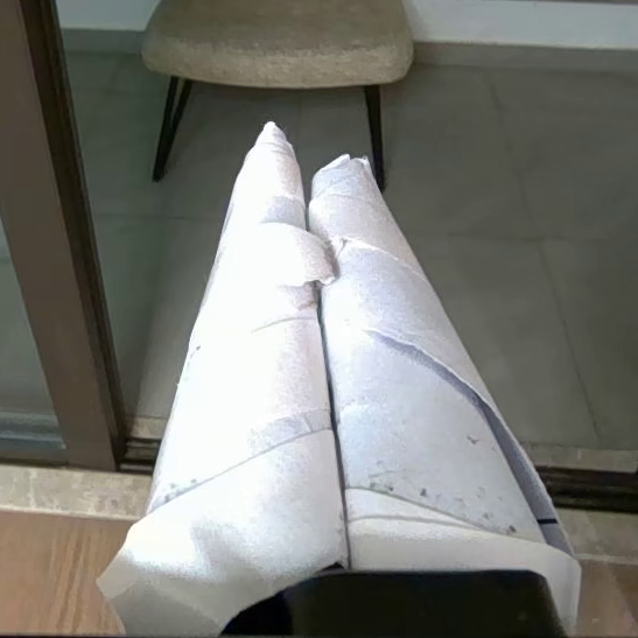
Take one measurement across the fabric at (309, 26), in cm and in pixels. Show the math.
Physical size ≈ 61.9 cm
Edge pixels: (150, 23), (409, 29)
Size in the image = √((409 − 150)² + (29 − 23)²) = 259 px
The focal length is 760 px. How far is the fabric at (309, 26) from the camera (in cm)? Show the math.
Depth = focal length × physical size ÷ size in the image = 760 × 61.9 ÷ 259 = 181.6 cm
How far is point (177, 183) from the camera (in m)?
1.92
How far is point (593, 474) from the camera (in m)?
1.32
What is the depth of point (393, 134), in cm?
203.6
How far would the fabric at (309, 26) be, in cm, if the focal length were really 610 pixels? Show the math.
Depth = focal length × physical size ÷ size in the image = 610 × 61.9 ÷ 259 = 145.8 cm
